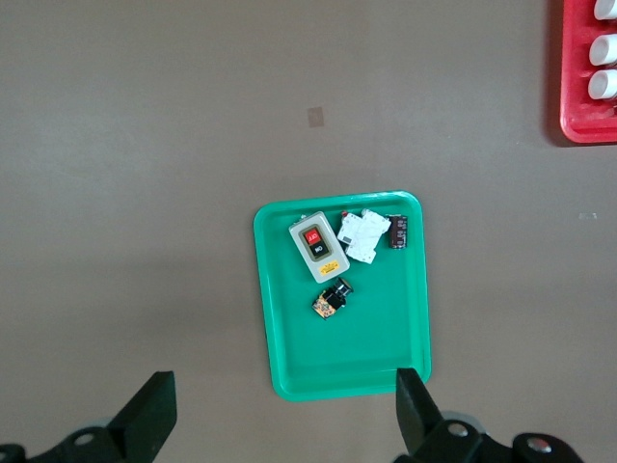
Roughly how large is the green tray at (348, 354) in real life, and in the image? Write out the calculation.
Actual size ≈ 33.0 cm
Edge pixels: (335, 197), (355, 395)
Apparent size = √((355 − 335)² + (395 − 197)²) = 199 px
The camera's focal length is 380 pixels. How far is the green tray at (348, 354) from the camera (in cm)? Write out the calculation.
Distance from the camera = focal length × actual size / apparent size = 380 × 33.0 / 199 = 63.0 cm
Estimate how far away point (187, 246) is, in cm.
60.9
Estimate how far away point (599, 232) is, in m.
0.612
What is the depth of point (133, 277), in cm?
61.5
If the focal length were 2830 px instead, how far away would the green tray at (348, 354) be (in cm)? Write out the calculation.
Distance from the camera = focal length × actual size / apparent size = 2830 × 33.0 / 199 = 469.3 cm
